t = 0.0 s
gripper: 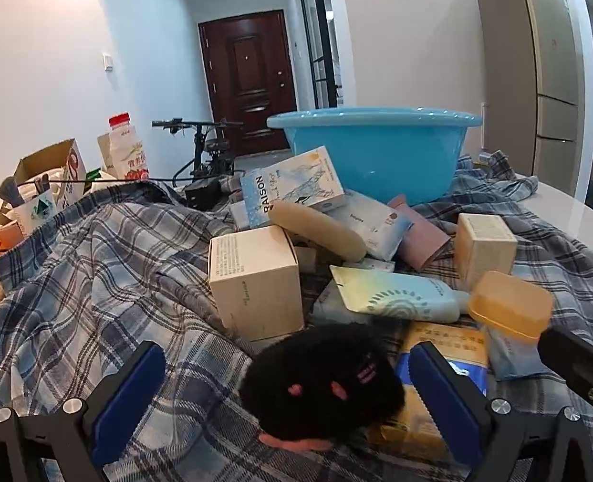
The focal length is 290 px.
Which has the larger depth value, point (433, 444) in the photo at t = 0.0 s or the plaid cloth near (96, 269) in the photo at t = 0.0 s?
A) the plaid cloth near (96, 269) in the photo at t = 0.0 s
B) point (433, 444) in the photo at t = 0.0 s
A
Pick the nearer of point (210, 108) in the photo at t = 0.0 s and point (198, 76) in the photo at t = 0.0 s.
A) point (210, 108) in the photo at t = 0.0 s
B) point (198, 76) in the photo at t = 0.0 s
B
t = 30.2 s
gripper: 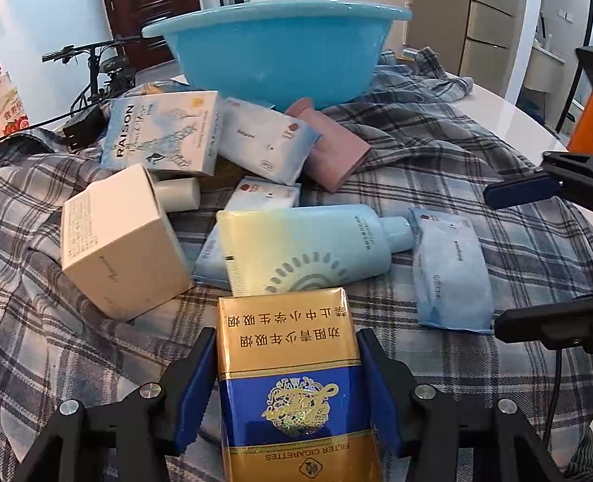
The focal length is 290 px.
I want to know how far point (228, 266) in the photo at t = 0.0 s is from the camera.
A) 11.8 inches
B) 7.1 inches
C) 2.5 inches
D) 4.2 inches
B
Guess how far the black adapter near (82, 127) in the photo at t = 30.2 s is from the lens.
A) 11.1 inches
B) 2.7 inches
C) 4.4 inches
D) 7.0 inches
A
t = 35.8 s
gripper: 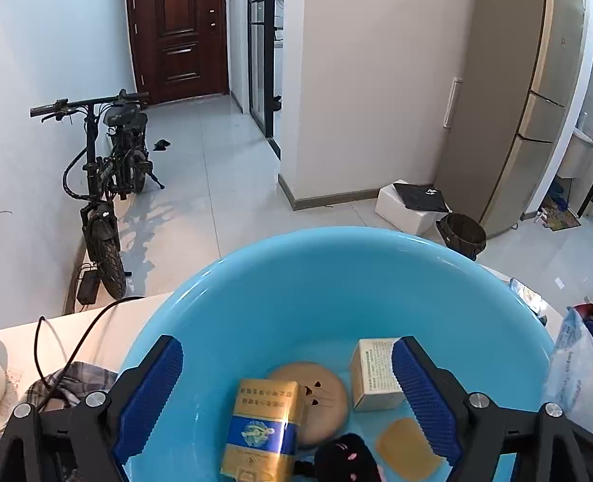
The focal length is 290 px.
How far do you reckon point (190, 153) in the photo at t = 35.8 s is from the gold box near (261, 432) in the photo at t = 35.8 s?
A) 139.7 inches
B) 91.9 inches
B
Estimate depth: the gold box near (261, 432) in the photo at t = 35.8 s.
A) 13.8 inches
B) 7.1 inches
B
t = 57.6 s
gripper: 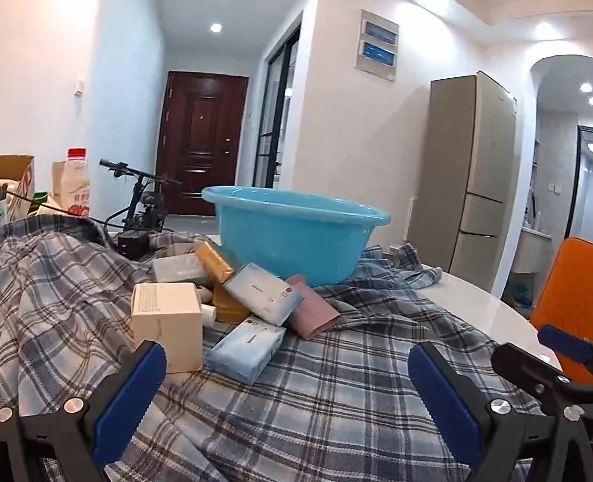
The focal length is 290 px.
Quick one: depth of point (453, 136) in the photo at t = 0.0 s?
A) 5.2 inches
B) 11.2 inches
B
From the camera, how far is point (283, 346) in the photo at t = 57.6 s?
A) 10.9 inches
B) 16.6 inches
A
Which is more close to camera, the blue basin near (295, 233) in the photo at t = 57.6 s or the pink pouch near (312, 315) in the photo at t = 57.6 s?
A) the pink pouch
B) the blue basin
A
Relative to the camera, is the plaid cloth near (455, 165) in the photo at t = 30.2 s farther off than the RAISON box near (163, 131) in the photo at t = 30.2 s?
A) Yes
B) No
A
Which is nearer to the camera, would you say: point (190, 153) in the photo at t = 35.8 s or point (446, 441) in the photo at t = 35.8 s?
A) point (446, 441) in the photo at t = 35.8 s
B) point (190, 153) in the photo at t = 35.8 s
A
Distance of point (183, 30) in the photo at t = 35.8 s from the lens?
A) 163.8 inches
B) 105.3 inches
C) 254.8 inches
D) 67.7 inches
B
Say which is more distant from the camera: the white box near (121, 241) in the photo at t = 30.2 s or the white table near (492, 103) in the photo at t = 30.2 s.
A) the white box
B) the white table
B
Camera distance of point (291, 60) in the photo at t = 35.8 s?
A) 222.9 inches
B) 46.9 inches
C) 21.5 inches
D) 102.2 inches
B
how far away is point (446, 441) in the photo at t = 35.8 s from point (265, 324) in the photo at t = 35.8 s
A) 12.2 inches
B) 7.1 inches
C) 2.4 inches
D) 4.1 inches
B
